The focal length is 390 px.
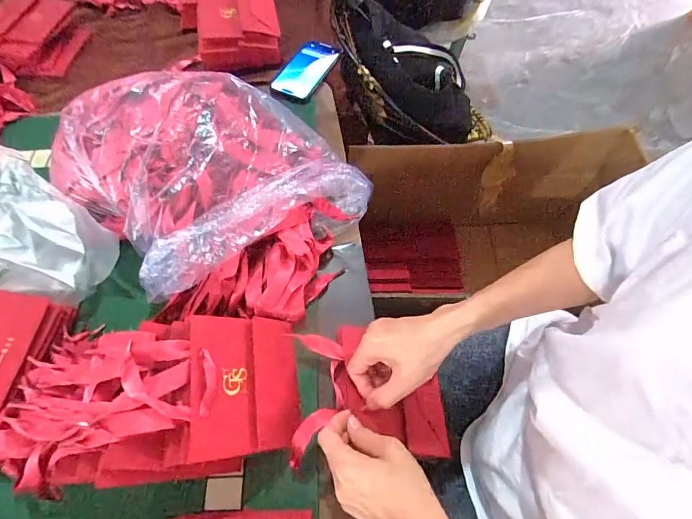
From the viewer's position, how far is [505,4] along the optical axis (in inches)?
56.40

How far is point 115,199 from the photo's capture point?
45.4 centimetres

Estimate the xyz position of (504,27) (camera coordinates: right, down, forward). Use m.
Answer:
(0.600, -0.888, 1.434)

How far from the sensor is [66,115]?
48.8 centimetres

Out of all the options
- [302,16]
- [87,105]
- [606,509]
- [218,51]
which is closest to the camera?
[606,509]

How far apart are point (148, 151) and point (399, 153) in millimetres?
477

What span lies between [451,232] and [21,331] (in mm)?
993

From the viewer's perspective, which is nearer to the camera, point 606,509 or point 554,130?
point 606,509

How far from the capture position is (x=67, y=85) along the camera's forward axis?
2.340 feet

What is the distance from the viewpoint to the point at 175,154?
46.4cm

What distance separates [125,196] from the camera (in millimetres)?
450

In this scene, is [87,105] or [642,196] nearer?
[642,196]

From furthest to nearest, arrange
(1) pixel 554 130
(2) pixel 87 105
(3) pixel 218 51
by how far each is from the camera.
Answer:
(1) pixel 554 130 > (3) pixel 218 51 > (2) pixel 87 105

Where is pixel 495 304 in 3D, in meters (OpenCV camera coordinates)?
(0.153, 0.045, 0.408)

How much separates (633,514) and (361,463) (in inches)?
7.68

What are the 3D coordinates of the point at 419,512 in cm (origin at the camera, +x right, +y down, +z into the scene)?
(6.0, 20.8, 34.1)

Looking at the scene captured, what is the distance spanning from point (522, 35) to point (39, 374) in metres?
1.658

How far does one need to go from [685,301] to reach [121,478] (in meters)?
0.478

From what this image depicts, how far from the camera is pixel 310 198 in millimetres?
502

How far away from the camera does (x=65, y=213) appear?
47.5 cm

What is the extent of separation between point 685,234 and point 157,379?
469 millimetres

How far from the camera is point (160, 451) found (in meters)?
0.381
